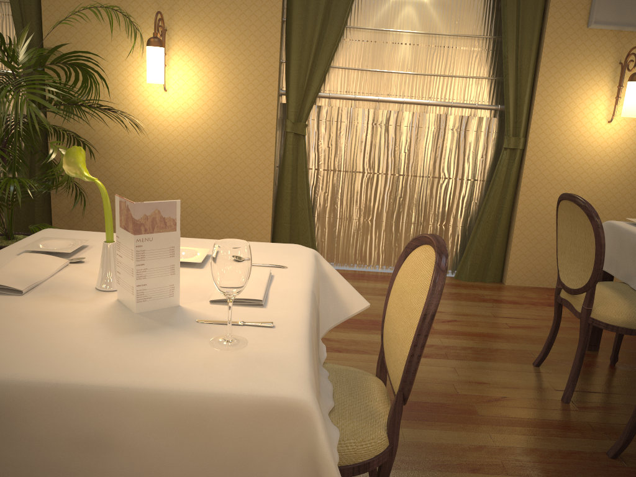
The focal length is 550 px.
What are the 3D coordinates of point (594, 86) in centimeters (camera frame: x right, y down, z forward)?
(197, -109, 393)

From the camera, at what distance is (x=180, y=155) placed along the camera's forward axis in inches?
159

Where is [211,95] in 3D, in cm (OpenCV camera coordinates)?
(-76, -102, 393)

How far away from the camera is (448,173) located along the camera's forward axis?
14.0 feet

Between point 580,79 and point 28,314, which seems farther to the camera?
point 580,79

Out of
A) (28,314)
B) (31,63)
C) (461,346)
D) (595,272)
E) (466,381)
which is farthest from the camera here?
(31,63)

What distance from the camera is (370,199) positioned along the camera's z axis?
4298 millimetres

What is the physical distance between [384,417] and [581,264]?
1.51m

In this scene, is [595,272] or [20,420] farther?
[595,272]

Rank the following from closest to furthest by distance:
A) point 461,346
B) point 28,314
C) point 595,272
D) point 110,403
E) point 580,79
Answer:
point 110,403 → point 28,314 → point 595,272 → point 461,346 → point 580,79

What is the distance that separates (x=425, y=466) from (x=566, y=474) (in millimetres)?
529

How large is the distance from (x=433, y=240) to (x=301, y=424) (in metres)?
0.65

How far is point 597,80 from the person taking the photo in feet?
12.8

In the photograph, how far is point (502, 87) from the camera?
415 centimetres

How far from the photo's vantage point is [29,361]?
108cm

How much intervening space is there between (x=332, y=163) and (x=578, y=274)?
214cm

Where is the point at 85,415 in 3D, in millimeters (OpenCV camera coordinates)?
(-429, 327, 1016)

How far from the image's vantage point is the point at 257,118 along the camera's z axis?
3.97 metres

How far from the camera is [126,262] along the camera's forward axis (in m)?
1.35

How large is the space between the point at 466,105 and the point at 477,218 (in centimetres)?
86

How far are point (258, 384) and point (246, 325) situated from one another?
0.93 feet

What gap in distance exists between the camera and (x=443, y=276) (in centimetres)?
133

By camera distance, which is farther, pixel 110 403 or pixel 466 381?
pixel 466 381
